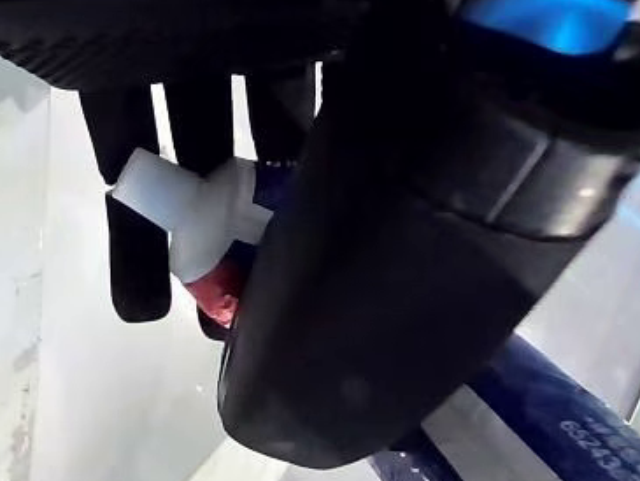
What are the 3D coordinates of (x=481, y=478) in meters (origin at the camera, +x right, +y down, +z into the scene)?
(0.022, 0.033, 0.078)

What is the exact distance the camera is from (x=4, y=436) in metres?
0.192

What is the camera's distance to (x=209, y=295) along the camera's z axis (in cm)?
10.2

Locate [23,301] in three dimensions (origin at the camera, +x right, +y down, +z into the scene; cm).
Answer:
(-10.9, 2.3, 18.4)

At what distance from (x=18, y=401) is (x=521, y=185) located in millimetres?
209

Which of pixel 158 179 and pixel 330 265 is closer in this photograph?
pixel 330 265

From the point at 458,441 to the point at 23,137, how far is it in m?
0.164

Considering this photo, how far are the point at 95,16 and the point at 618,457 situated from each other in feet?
0.280

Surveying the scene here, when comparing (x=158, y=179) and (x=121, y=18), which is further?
(x=158, y=179)

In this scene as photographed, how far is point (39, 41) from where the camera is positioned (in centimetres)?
6.3

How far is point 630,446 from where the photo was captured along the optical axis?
0.077 m

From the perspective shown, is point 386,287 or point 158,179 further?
point 158,179

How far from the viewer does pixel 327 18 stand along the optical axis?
6.4cm

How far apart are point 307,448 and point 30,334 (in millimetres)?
156

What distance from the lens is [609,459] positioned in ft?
0.247

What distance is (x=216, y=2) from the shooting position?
0.059m

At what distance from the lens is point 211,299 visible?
0.336 ft

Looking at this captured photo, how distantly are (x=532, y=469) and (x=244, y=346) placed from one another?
4.2 cm

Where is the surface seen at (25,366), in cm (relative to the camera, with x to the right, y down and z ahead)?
(-11.3, 4.8, 19.3)

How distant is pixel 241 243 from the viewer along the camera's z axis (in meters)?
0.100
